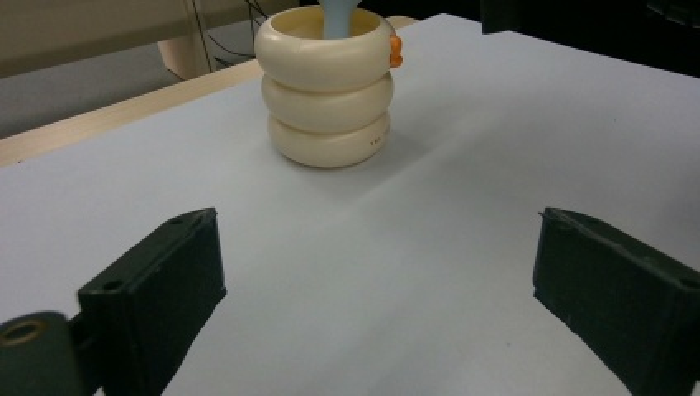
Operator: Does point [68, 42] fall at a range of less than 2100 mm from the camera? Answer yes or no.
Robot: Yes.
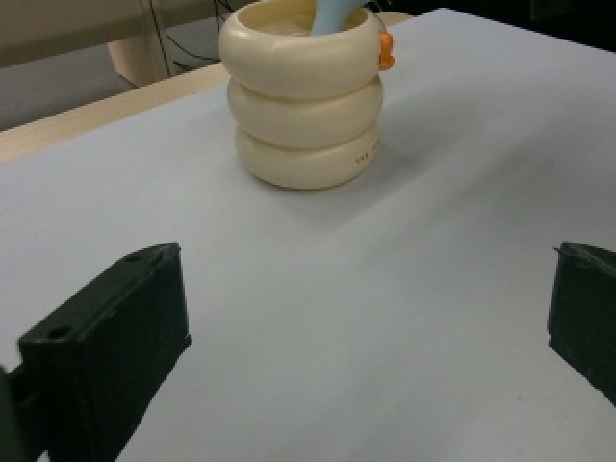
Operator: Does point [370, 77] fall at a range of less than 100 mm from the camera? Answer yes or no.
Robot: No.
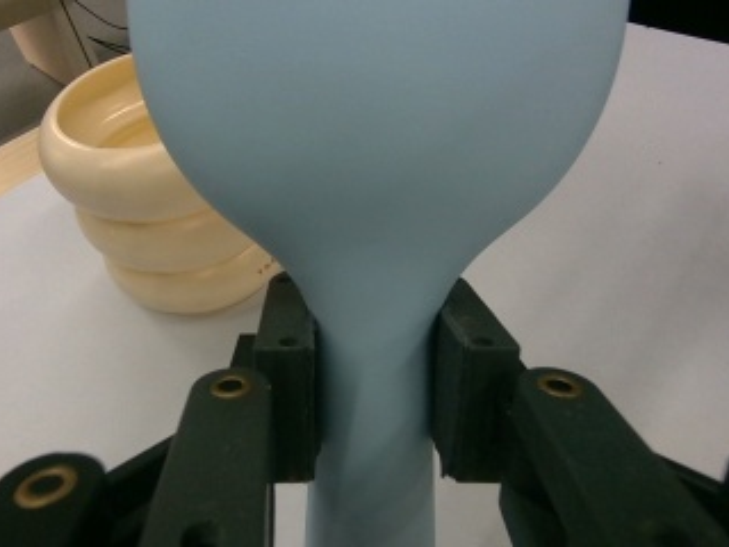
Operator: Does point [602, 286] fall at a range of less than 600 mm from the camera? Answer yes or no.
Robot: Yes.
